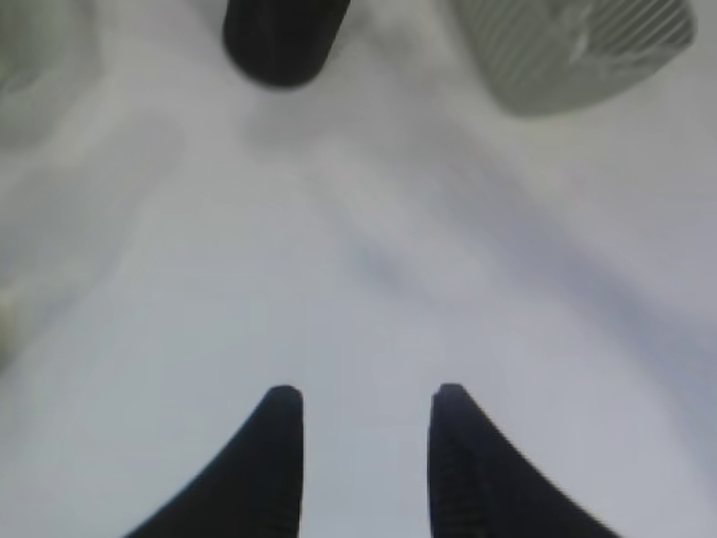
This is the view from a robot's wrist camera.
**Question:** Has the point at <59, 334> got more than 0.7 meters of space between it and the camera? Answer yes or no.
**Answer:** no

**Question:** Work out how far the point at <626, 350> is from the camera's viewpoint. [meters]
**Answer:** 0.516 meters

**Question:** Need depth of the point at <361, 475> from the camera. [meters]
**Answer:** 0.413 meters

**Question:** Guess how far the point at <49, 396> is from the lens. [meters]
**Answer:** 0.370 meters

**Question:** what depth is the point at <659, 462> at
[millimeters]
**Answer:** 491 millimeters

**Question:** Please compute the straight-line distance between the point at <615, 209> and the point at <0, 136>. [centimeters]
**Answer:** 46.8 centimeters

